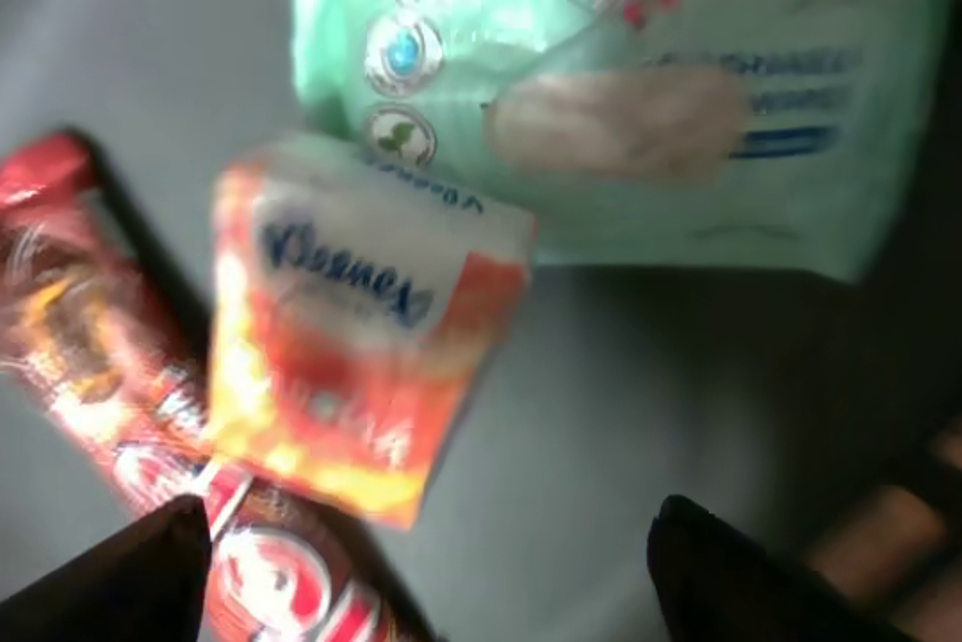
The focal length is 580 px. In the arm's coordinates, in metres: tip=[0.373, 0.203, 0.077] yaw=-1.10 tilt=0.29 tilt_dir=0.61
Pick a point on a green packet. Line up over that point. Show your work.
Green packet: pixel (695, 125)
Going straight down, the gripper lands at: (426, 483)
Error right in the image ≈ 0.046 m
Error up in the image ≈ 0.066 m
Image right, in the arm's axes = (cos(yaw), sin(yaw)) = (cos(-1.10), sin(-1.10)) = (0.454, -0.891)
Image up, in the arm's axes = (-sin(yaw), cos(yaw)) = (0.891, 0.454)
Move = error right × image right + error up × image up = 0.046 × (0.454, -0.891) + 0.066 × (0.891, 0.454) = (0.080, -0.011) m
Goal = tip + move = (0.373, 0.203) + (0.080, -0.011) = (0.453, 0.192) m
Length of the move = √(0.080² + (-0.011)²) = 0.081 m
Lined up already (within 0.02 m)? 0.081 ≥ 0.02, so no
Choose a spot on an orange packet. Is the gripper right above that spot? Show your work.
Orange packet: pixel (375, 270)
Going straight down, the gripper lands at: (426, 483)
Error right in the image ≈ -0.008 m
Error up in the image ≈ 0.041 m
Image right, in the arm's axes = (cos(yaw), sin(yaw)) = (cos(-1.10), sin(-1.10)) = (0.454, -0.891)
Image up, in the arm's axes = (-sin(yaw), cos(yaw)) = (0.891, 0.454)
Move = error right × image right + error up × image up = -0.008 × (0.454, -0.891) + 0.041 × (0.891, 0.454) = (0.033, 0.026) m
Goal = tip + move = (0.373, 0.203) + (0.033, 0.026) = (0.406, 0.229) m
Length of the move = √(0.033² + 0.026²) = 0.042 m
Lined up (within 0.02 m)? 0.042 ≥ 0.02, so no
